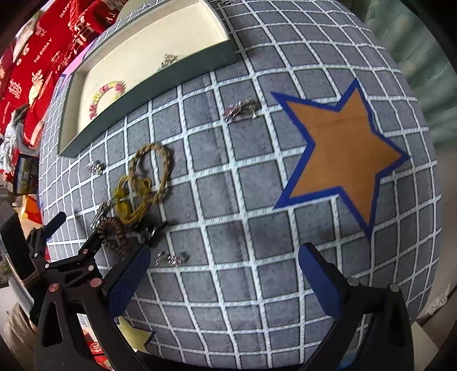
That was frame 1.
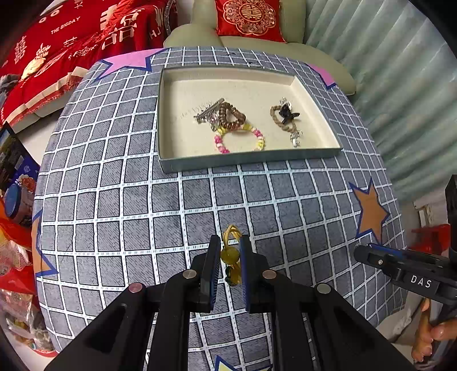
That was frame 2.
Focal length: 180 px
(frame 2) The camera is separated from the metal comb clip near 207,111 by twenty-five centimetres.
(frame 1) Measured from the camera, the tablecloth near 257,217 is fourteen centimetres away.
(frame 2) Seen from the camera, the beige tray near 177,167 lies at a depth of twenty centimetres.
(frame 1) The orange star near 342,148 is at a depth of thirteen centimetres.
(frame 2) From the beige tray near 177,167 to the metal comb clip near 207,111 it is eleven centimetres.
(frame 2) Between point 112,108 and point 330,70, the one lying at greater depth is point 330,70.
